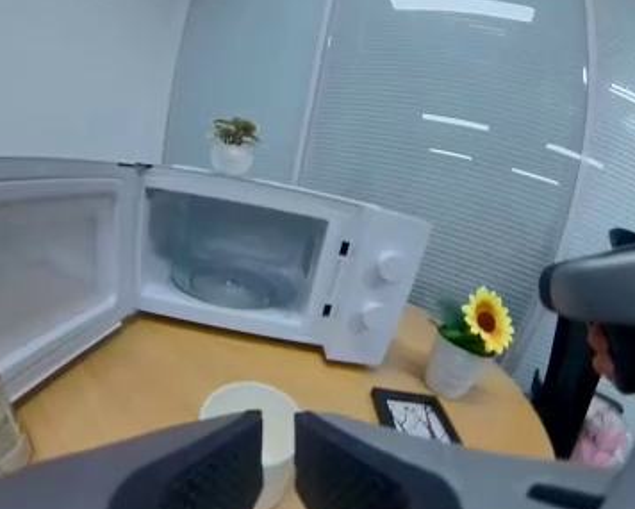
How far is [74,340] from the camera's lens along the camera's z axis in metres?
0.245

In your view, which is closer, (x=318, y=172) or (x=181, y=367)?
(x=181, y=367)

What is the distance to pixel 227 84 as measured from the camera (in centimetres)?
136.5

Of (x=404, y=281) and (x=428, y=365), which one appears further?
(x=428, y=365)

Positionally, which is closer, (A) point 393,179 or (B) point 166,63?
(A) point 393,179

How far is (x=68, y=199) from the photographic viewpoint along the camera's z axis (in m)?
0.219

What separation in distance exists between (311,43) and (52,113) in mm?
1505

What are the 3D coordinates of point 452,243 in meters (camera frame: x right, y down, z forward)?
(0.515, -0.046, 0.995)

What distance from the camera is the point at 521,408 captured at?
0.413 metres

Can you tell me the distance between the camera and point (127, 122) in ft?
4.681

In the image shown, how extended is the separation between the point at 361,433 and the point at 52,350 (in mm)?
347

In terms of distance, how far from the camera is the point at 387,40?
0.991 metres

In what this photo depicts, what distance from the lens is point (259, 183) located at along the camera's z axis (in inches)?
14.34

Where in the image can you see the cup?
[238, 404]

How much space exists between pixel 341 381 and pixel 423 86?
1.103 m

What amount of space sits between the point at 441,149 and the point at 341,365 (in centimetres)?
90.9

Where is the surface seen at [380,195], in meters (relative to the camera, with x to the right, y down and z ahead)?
(0.260, -0.242, 1.099)

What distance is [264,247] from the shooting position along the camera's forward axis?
0.647 metres
